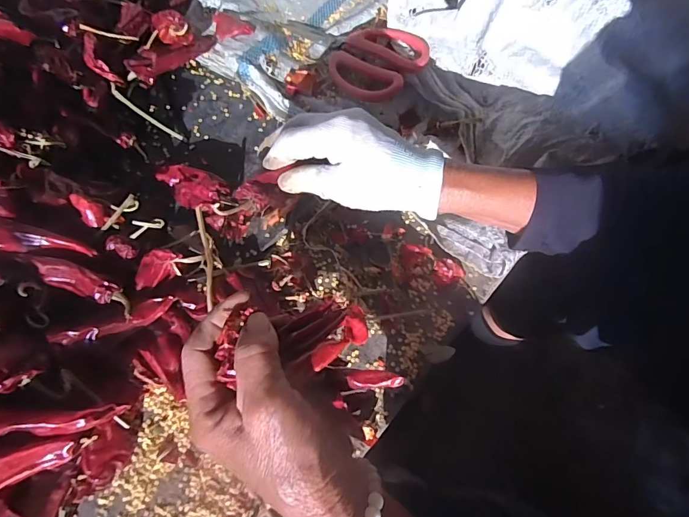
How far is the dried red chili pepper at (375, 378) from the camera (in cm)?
24.3
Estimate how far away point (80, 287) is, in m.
0.316
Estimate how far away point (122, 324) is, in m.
0.315
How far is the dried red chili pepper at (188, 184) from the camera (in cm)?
39.8
